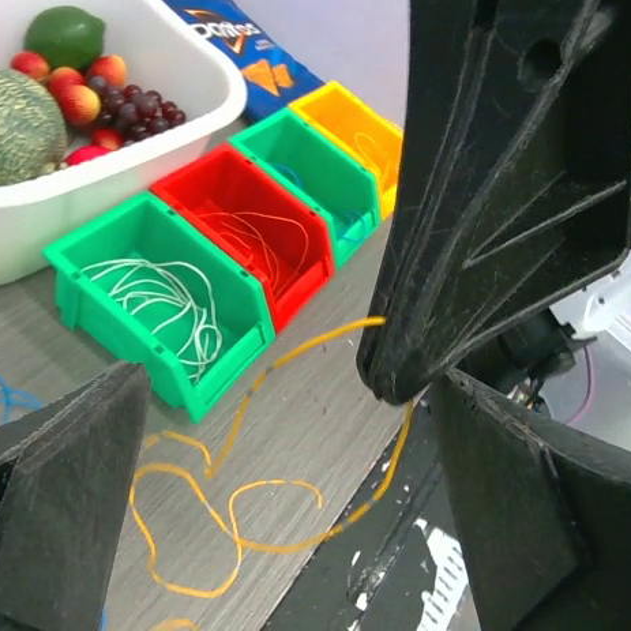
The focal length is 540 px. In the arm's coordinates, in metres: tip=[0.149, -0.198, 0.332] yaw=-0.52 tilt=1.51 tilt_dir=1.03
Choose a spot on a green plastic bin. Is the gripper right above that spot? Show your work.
Green plastic bin: at (139, 229)
Spot straight below the gripper: (136, 573)
Error right in the picture ≈ -0.049 m
Error up in the picture ≈ 0.287 m
Picture right, in the arm's axes = (cos(yaw), sin(yaw)) = (cos(-0.52), sin(-0.52)) = (0.868, -0.497)
Picture up, in the arm's axes = (-sin(yaw), cos(yaw)) = (0.497, 0.868)
Move = error right * picture right + error up * picture up = -0.049 * (0.868, -0.497) + 0.287 * (0.497, 0.868) = (0.100, 0.273) m
New position = tip + move = (0.149, -0.198) + (0.100, 0.273) = (0.249, 0.075) m
Length of the move = sqrt(0.100^2 + 0.273^2) = 0.291 m
Lined up (within 0.02 m)? 0.291 >= 0.02, so no
